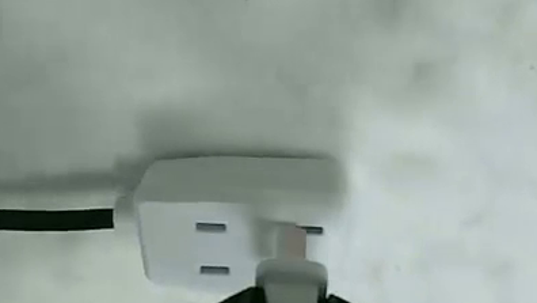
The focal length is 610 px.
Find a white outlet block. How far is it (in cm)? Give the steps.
Location: (208, 212)
Edges: (137, 224), (338, 224)
Size in the image = 338 − 137 = 201 px
True size ≈ 4.9 cm
Depth = focal length × true size ÷ size in the image = 610 × 4.9 ÷ 201 = 14.9 cm
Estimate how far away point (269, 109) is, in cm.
15.4
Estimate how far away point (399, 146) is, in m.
0.155
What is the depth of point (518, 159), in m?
0.154
